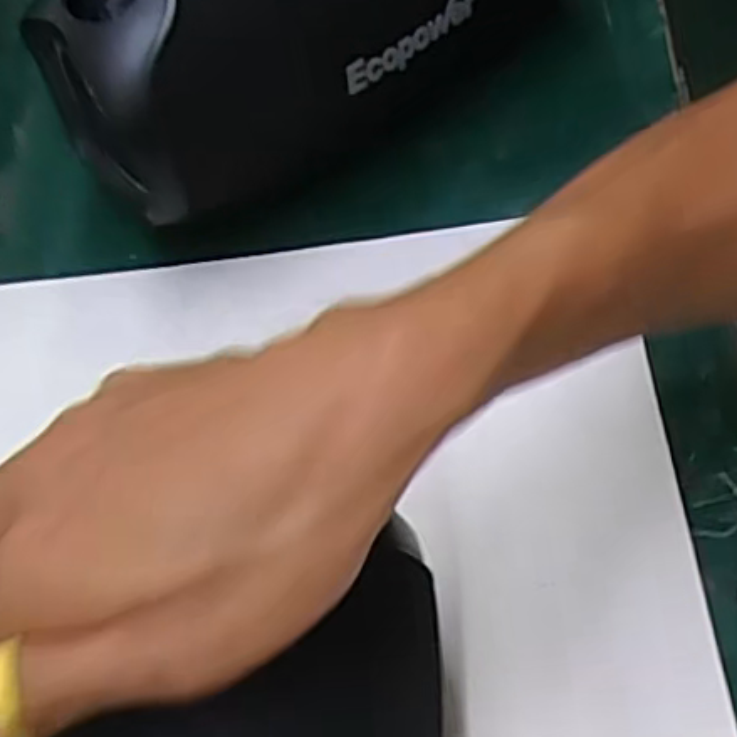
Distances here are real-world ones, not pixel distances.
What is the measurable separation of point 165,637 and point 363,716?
147mm

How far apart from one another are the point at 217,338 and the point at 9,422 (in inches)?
4.24

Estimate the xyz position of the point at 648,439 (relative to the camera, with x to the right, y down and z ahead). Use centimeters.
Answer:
(12.0, 3.0, 39.0)

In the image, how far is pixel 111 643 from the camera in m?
0.22

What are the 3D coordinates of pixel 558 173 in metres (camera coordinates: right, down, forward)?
(0.105, -0.106, 0.514)

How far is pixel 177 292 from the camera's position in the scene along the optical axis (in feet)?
1.66

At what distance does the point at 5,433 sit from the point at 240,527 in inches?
11.60

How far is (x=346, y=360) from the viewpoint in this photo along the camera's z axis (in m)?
0.24

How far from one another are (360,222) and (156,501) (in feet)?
0.98

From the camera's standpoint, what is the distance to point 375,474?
230 mm

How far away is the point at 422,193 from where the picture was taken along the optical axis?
501 mm

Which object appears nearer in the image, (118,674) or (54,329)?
(118,674)

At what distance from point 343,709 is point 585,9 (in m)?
0.42

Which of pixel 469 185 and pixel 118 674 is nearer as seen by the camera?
pixel 118 674

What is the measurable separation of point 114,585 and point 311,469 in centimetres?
5.2

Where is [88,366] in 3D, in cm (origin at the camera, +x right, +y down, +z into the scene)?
(-14.0, 0.0, 49.5)

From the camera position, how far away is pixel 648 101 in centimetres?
53.1

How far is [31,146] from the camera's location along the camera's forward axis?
1.865 feet

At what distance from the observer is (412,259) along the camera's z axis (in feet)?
1.63

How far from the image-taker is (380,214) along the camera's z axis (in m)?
0.50
